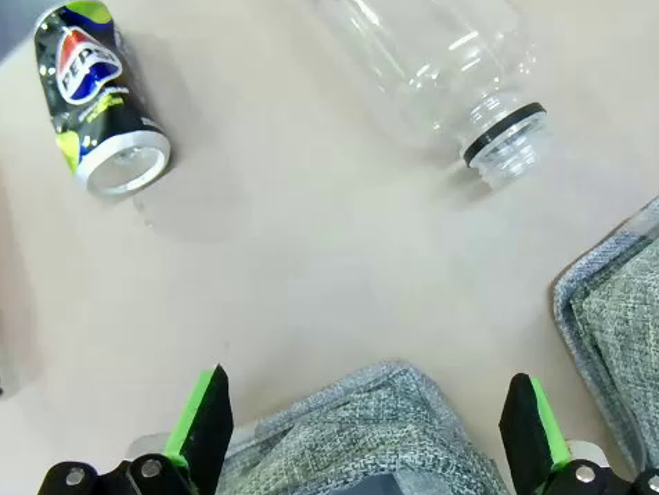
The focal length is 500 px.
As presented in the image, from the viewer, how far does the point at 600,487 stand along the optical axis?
0.085 meters

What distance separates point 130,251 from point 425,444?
0.199m

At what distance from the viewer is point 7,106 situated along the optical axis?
29.8 cm

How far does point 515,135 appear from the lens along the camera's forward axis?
219mm

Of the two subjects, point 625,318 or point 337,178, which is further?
point 337,178

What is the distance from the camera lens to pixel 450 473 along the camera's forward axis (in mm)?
133

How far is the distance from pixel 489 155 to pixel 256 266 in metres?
0.127

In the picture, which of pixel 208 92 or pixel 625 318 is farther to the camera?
pixel 208 92

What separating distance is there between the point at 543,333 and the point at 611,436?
0.067 m

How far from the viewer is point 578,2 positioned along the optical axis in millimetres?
243

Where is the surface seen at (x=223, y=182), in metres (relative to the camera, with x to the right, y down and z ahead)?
(-0.056, -0.035, 0.262)

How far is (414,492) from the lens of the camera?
21.0 cm

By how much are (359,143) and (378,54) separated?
0.052 m

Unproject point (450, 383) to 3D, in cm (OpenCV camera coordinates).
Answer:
(5.9, 6.6, 23.3)

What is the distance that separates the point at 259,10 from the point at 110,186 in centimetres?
13.3

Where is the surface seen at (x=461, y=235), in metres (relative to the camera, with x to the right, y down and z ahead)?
(0.065, -0.006, 0.240)

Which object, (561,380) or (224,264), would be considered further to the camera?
(224,264)

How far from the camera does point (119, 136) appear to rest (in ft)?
0.742

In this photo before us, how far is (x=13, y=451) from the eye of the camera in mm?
267

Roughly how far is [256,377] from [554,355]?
0.491 ft

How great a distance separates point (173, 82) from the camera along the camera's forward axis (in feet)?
0.902

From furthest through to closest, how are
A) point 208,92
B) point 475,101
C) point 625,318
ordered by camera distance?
1. point 208,92
2. point 475,101
3. point 625,318

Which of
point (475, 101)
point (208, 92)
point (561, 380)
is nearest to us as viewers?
point (561, 380)
